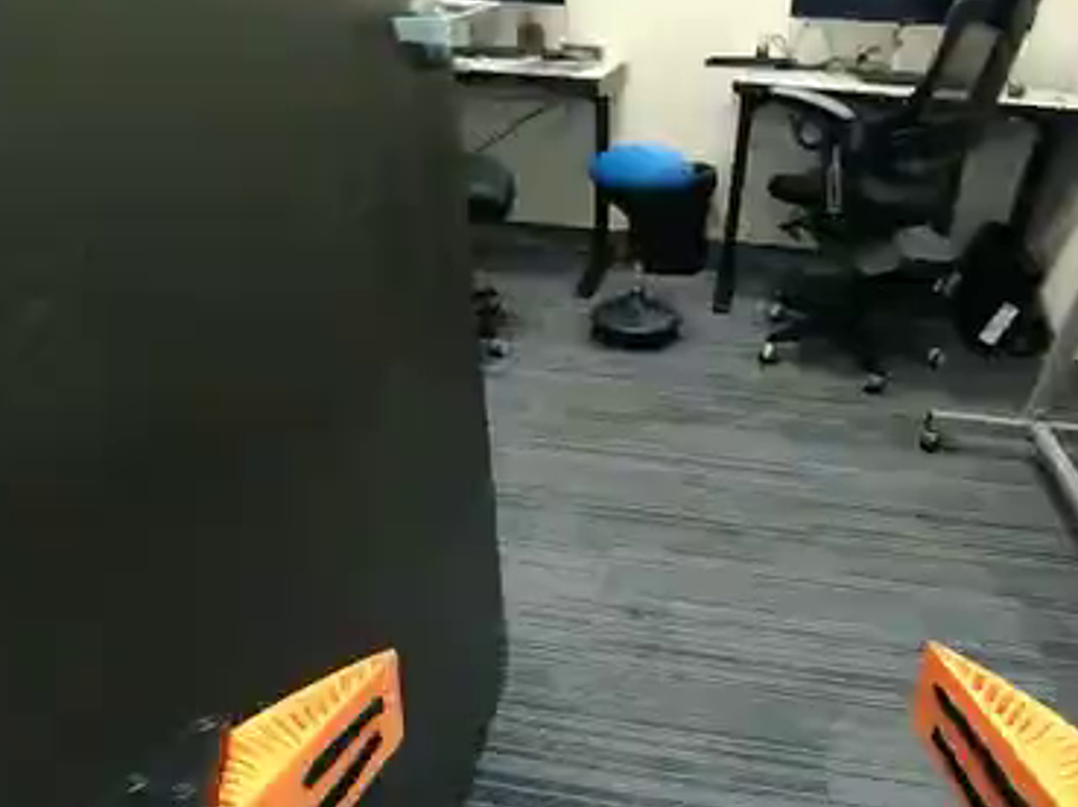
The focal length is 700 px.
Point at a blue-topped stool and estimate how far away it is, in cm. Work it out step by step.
Pixel: (652, 185)
Edge pixels: (652, 144), (652, 349)
Span in the image = 349 - 144 = 205 px
True span ≈ 64.3 cm
Depth = focal length × true span / span in the image = 700 × 64.3 / 205 = 219.6 cm
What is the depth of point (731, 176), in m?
2.943
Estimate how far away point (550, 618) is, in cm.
141.2
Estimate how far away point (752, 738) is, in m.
1.210
